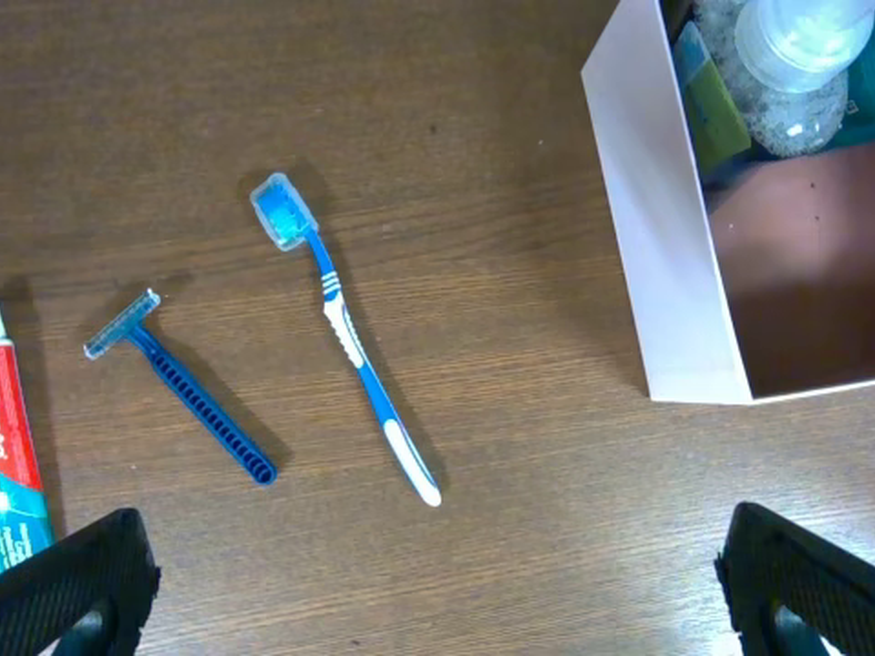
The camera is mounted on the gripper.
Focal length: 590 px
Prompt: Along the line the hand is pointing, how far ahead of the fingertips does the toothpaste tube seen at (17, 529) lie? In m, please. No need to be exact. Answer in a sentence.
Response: In the gripper's forward direction, the gap from the tips to the toothpaste tube seen at (17, 529) measures 0.14m.

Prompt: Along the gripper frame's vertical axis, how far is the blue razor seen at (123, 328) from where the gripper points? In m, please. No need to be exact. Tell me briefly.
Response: Move 0.06m down.

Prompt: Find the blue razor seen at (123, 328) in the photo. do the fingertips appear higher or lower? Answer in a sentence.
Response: The fingertips are lower in the photo.

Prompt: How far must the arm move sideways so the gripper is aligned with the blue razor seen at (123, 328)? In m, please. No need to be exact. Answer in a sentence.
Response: The off-center distance of the blue razor seen at (123, 328) from the gripper centerline is 0.16m to the left.

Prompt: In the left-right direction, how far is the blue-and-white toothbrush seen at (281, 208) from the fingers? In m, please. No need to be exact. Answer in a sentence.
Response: The TCP must translate sideways to align with the blue-and-white toothbrush seen at (281, 208), by 0.08m to the left.

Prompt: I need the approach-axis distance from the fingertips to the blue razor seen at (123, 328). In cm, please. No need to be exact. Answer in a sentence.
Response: Depth-wise, along the approach, the blue razor seen at (123, 328) lies in front of the fingers by 20cm.

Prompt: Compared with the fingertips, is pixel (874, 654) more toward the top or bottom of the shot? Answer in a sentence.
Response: Pixel (874, 654) is nearer the bottom of the shot than the fingertips.

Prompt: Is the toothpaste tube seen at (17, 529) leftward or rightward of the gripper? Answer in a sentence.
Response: To line up with the toothpaste tube seen at (17, 529), the gripper must shift left.

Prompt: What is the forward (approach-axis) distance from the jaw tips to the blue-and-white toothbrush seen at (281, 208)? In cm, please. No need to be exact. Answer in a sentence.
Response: Measured along the approach axis, the fingertips are short of the blue-and-white toothbrush seen at (281, 208) by 23cm.

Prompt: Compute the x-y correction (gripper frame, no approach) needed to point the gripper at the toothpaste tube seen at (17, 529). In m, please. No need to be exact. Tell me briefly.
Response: Shift 0.20m to the left and 0.14m down.

